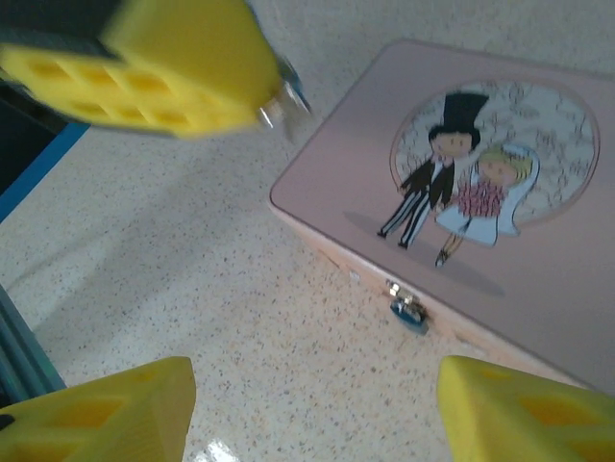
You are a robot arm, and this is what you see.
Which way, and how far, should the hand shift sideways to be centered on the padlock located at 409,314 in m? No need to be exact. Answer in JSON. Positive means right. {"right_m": 0.06}
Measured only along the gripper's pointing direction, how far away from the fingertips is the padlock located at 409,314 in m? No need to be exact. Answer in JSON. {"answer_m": 0.13}
